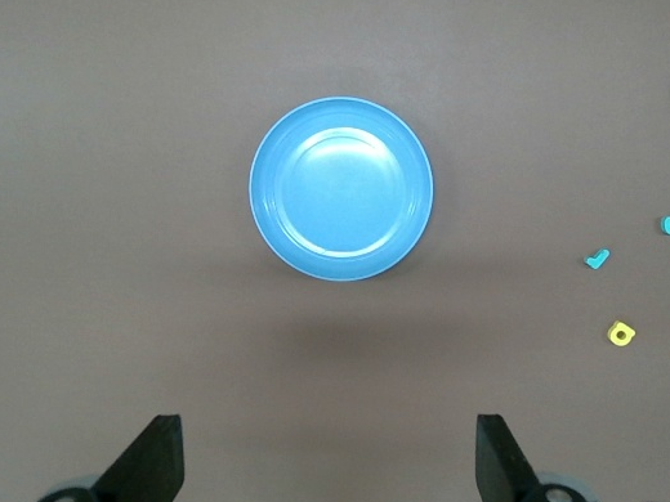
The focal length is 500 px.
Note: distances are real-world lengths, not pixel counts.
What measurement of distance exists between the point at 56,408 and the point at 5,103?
0.36m

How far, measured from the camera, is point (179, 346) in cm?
60.5

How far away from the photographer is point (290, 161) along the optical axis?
0.55 m

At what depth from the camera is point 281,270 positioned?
0.58 metres

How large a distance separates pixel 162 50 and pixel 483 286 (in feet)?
1.45

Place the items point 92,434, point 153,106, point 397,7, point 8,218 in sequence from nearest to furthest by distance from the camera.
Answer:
1. point 397,7
2. point 153,106
3. point 8,218
4. point 92,434

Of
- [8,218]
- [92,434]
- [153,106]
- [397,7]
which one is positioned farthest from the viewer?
[92,434]

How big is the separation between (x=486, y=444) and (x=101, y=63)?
57.5 cm

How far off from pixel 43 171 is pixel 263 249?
0.27m

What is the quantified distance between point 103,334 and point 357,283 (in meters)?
0.31

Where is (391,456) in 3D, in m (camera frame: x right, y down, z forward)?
(0.068, 0.249, 0.608)

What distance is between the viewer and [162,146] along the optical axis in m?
0.56

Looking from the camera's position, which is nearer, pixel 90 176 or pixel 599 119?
pixel 599 119

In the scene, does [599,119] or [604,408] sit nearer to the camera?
[599,119]

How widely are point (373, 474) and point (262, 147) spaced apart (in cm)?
41.2

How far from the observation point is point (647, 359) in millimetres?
563

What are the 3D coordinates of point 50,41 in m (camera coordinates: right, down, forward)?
(-0.311, -0.230, 0.553)

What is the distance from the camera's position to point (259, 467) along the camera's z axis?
62.5 centimetres

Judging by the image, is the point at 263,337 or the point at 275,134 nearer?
the point at 275,134

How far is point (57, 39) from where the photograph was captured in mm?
552

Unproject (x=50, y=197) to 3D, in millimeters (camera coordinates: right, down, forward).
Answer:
(-325, -62, 585)

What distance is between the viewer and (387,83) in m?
0.53

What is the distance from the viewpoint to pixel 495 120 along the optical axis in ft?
1.74
